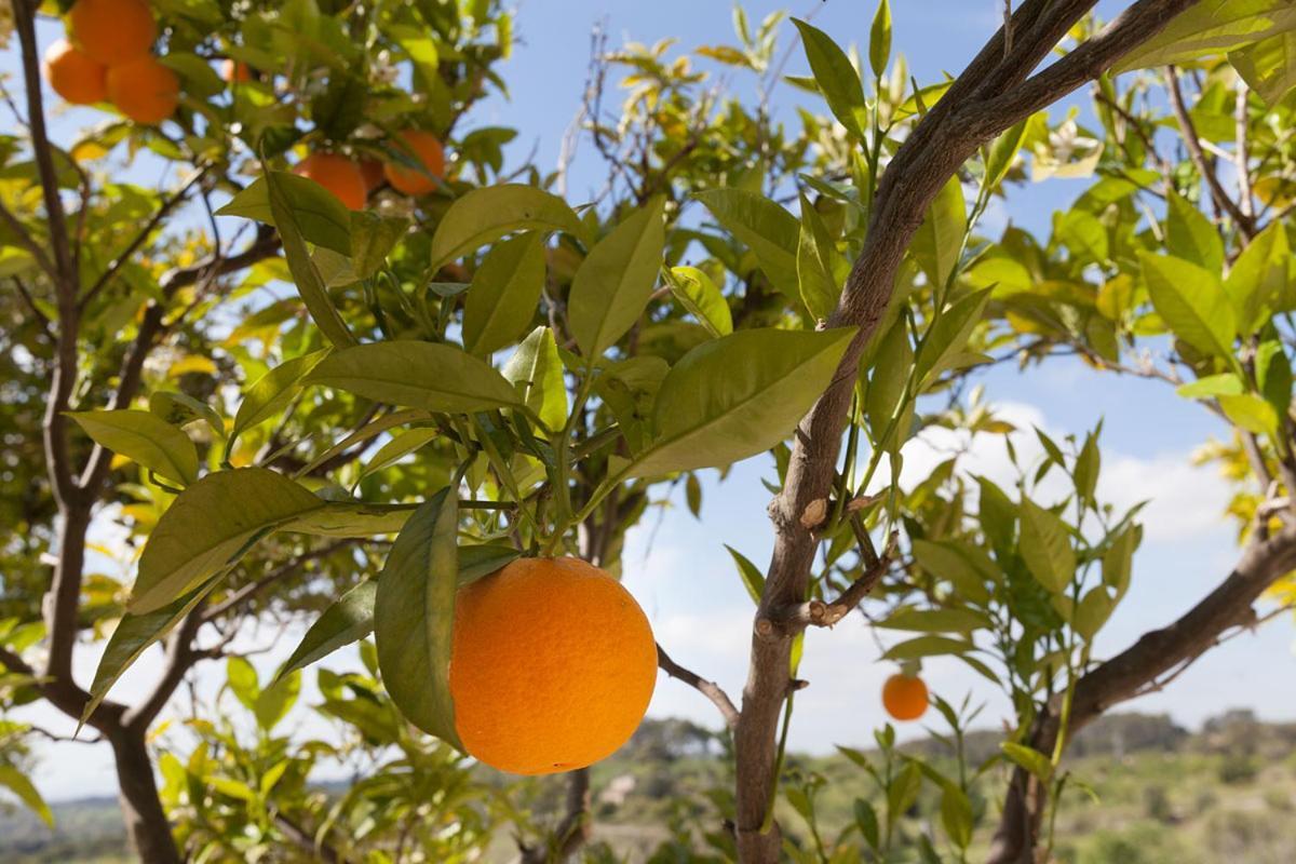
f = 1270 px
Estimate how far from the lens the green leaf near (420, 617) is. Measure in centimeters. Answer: About 42.3 cm.
